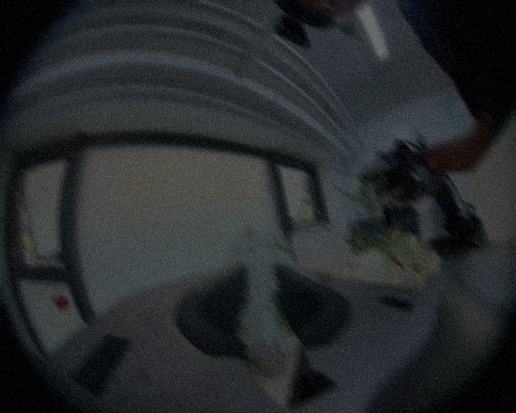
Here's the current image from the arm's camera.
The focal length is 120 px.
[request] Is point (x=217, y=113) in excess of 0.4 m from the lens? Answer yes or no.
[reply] Yes.
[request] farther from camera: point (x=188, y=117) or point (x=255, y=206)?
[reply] point (x=255, y=206)
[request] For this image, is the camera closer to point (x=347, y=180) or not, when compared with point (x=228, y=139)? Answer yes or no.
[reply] No.
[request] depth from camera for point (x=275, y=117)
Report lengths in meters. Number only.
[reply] 0.941
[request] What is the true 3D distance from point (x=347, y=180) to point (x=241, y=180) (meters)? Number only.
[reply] 1.949
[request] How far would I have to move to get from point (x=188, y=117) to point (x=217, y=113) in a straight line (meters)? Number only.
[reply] 0.180
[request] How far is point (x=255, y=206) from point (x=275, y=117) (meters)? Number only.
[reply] 0.811
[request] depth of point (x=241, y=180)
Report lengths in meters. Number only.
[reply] 1.026
